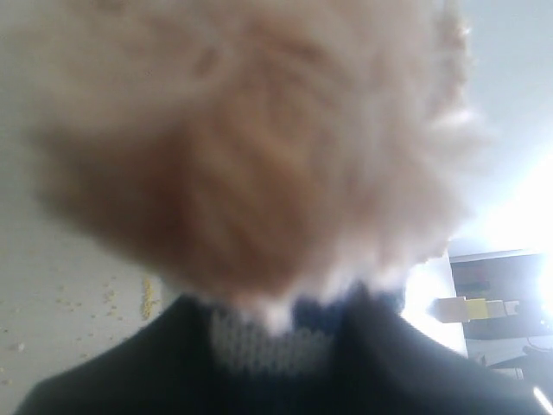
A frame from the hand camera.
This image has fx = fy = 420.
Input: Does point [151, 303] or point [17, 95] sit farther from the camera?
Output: Point [151, 303]
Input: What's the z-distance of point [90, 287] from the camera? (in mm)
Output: 212 millimetres
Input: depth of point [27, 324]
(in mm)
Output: 181 millimetres
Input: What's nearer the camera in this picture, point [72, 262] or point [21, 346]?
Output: Point [21, 346]
